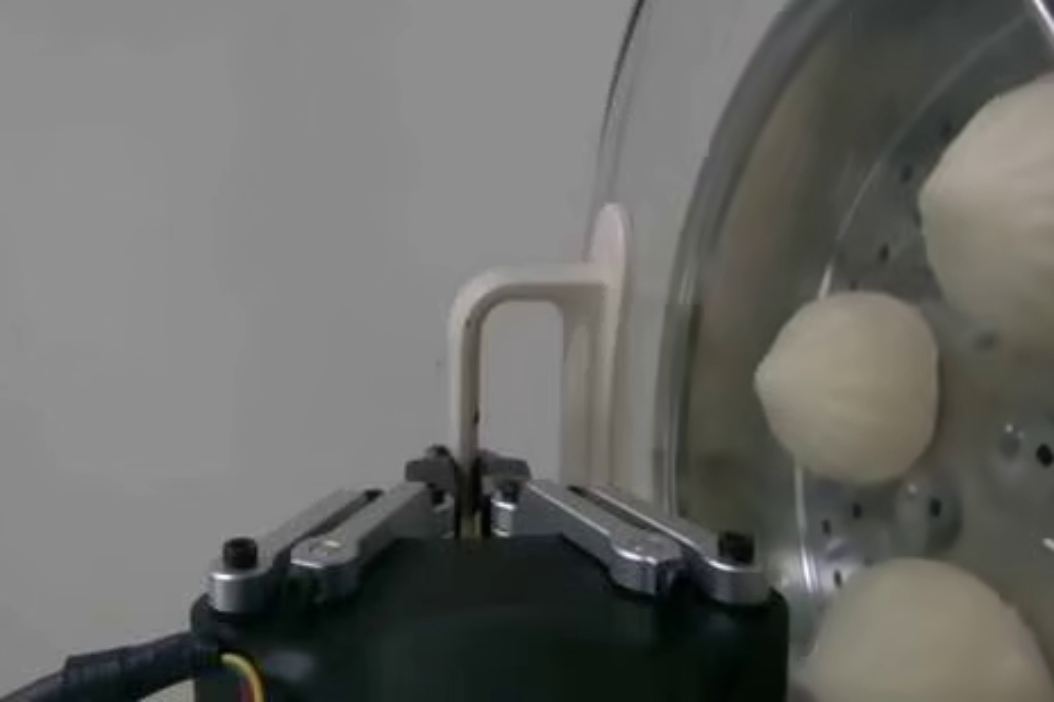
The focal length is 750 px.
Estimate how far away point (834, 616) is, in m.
0.252
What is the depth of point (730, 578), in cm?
15.2
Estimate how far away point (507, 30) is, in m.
0.508
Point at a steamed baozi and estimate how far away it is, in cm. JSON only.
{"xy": [852, 387], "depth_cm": 27.3}
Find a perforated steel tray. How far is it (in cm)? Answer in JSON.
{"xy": [1030, 462], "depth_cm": 22.9}
